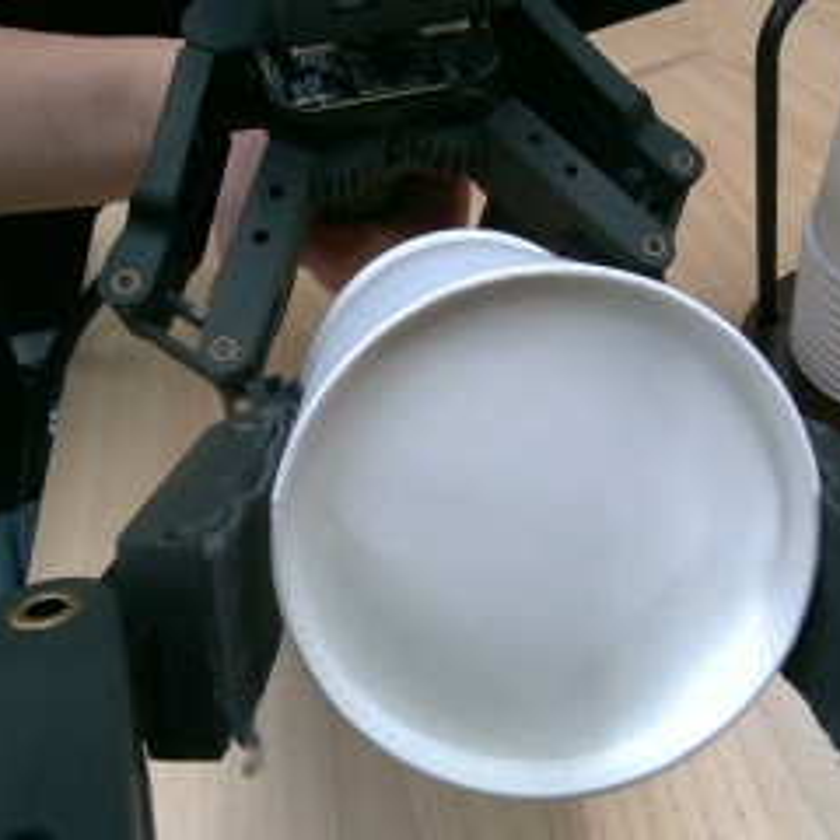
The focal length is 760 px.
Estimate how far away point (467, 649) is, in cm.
8.1
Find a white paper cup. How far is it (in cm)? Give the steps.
Location: (547, 491)
Edge pixels: (286, 456), (805, 603)
Apparent size = √((805 - 286)² + (603 - 456)²) = 539 px
Real size ≈ 5.6 cm
Depth = focal length · real size / apparent size = 760 · 5.6 / 539 = 7.9 cm
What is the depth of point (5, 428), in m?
0.457
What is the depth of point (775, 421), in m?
0.077
